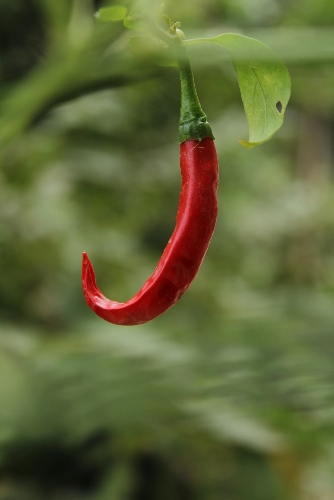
[request] how long is the green calyx actually, not in the image
Tell me briefly.
[reply] Maybe 28 millimetres.
[request] In the real world, how wide is the green leaf at (257, 83)? Tell me briefly.
[reply] 14 millimetres wide.
[request] Give me the longest visible dimension of the red chili pepper. Answer in a sentence.
[reply] It measures roughly 83 millimetres.
[request] depth of the green calyx
Tell me briefly.
[reply] About 239 millimetres.
[request] distance between the red chili pepper at (186, 223) and the green leaf at (257, 83)? Tell me briefly.
[reply] About 47 millimetres.
